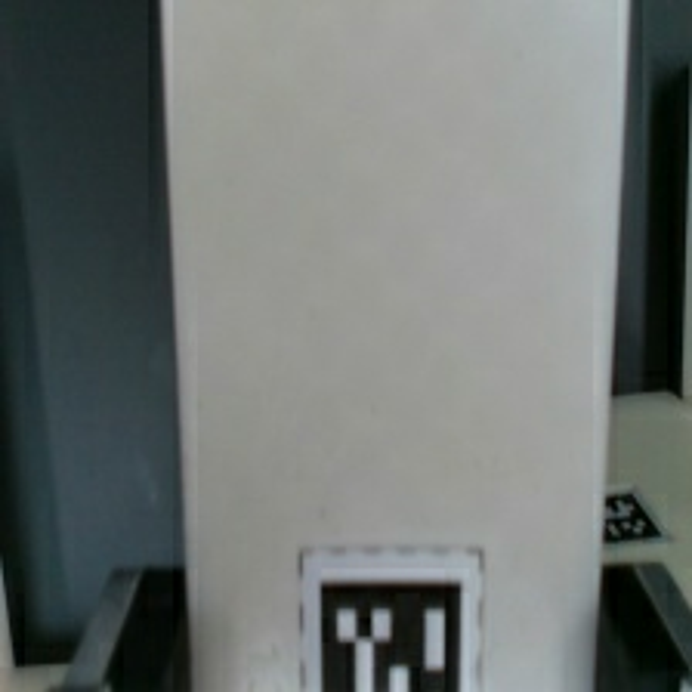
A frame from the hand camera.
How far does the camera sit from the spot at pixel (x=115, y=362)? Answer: Approx. 9.6 inches
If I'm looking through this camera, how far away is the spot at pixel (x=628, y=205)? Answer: Approx. 9.0 inches
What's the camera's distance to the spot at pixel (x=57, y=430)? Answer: Approx. 9.8 inches
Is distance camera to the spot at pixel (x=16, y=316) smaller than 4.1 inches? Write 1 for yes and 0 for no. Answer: 0
